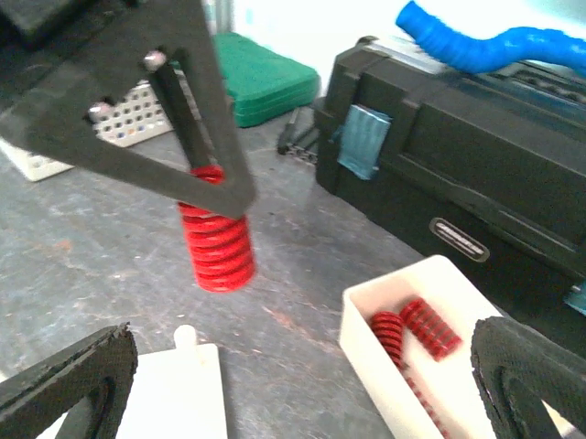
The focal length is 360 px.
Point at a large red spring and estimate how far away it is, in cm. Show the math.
Position in the image: (428, 326)
Edge pixels: (419, 338), (441, 318)
Size in pixels = √((441 − 419)² + (338 − 318)²) = 30 px
True size ≈ 2.7 cm
Depth = focal length × true size / size in pixels = 360 × 2.7 / 30 = 32.4 cm
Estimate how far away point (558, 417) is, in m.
0.228
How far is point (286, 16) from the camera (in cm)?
62.8
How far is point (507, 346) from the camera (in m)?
0.078
